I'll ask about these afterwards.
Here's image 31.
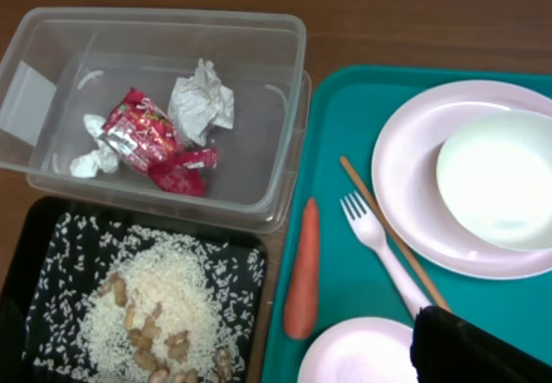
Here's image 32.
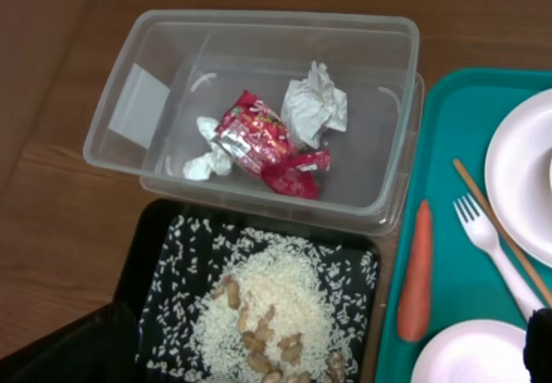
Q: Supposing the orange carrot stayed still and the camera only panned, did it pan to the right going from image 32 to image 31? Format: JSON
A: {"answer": "yes"}
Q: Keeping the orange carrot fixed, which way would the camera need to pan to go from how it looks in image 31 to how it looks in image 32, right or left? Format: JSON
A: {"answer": "left"}
